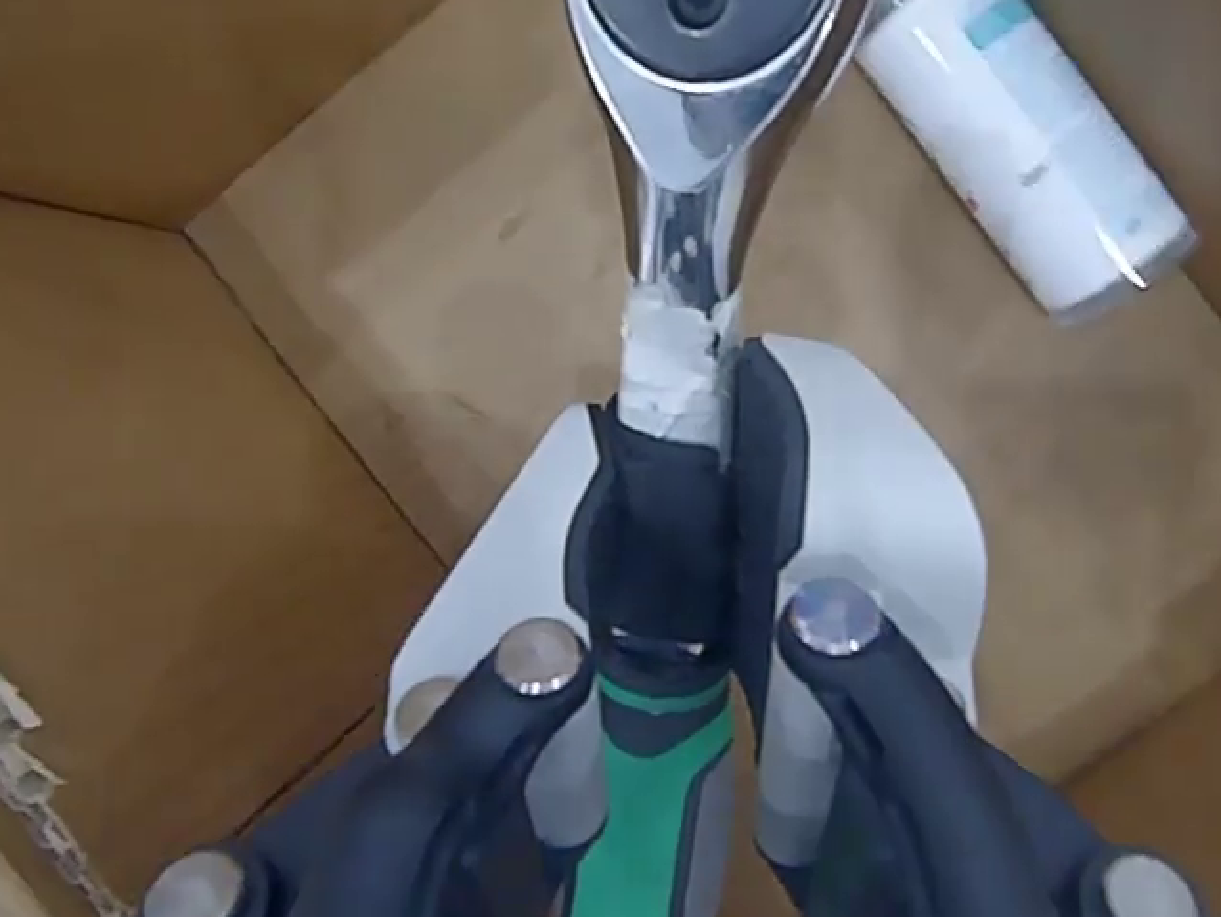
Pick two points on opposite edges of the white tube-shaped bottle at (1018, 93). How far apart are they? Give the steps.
Physical size ≈ 4.3 cm
Edges: (930, 160), (1068, 56)
Size in the image = √((1068 − 930)² + (160 − 56)²) = 173 px
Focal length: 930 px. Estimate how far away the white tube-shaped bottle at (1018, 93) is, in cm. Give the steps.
Depth = focal length × physical size / size in the image = 930 × 4.3 / 173 = 23.1 cm
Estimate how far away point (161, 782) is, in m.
0.150
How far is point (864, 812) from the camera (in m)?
0.077
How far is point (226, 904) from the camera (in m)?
0.067
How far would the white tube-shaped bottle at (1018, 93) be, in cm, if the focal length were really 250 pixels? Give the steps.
Depth = focal length × physical size / size in the image = 250 × 4.3 / 173 = 6.2 cm
